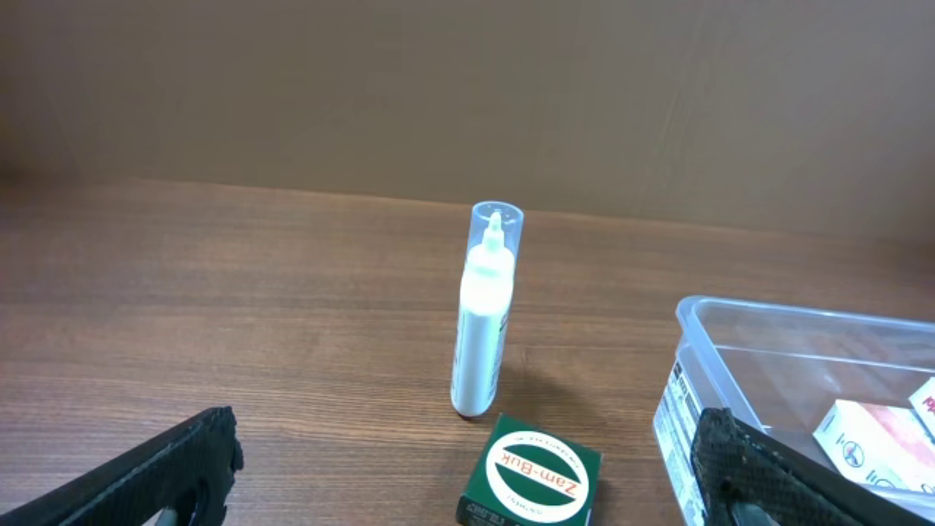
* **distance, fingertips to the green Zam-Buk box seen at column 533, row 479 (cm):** 18
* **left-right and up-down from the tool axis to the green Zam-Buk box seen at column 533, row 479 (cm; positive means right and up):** (4, -14)
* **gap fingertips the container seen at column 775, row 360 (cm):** 29
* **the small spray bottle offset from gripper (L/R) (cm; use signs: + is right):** 1
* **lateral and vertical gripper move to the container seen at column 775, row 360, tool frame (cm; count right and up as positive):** (20, -12)
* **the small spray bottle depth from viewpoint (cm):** 27
